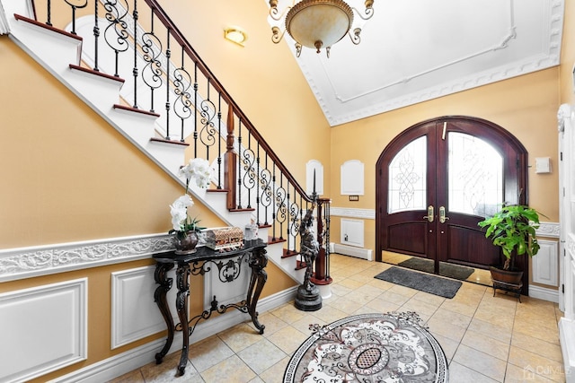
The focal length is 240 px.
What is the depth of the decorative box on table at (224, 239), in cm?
203.5
